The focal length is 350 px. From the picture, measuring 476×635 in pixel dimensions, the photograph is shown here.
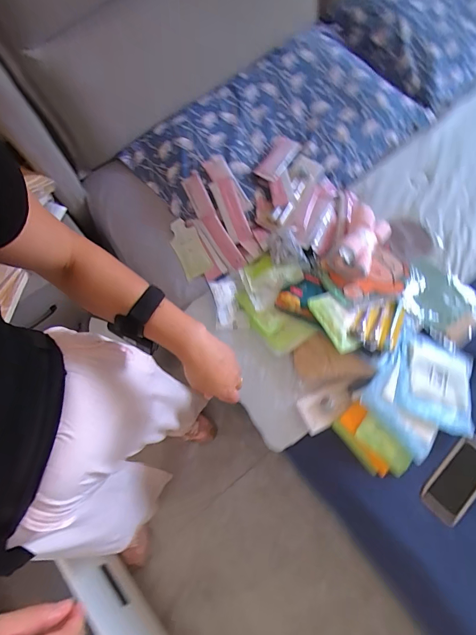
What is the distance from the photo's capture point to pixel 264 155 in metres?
0.907

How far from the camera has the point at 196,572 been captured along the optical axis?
43.46 inches

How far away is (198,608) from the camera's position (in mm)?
1110

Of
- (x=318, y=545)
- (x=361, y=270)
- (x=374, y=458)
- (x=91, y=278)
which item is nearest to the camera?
(x=91, y=278)

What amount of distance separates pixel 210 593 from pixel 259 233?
1.104 meters

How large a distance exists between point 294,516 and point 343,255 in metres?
0.816

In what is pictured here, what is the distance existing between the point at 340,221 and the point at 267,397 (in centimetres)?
48.4

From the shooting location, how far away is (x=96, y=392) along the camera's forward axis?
43.9cm

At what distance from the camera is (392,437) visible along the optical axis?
0.723m

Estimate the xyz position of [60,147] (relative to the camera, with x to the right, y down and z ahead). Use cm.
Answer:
(-43.9, -42.0, 87.2)

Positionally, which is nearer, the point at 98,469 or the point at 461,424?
the point at 98,469

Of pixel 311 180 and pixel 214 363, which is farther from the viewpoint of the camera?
pixel 311 180

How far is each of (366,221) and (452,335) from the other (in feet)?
1.090

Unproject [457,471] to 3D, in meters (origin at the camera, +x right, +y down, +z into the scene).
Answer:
(0.454, 0.319, 0.730)

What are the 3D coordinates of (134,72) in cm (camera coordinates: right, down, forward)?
(-28.9, -68.7, 99.1)

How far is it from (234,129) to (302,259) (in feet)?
1.279

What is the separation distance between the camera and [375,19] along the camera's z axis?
0.981m

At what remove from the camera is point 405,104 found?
38.04 inches

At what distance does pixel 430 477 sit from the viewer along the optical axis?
726 millimetres

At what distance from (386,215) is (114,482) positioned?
886mm

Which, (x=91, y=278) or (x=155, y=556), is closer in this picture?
(x=91, y=278)

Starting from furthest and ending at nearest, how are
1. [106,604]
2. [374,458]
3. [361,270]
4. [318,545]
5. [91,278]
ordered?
[318,545] → [106,604] → [361,270] → [374,458] → [91,278]

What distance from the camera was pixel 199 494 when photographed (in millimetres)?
1141
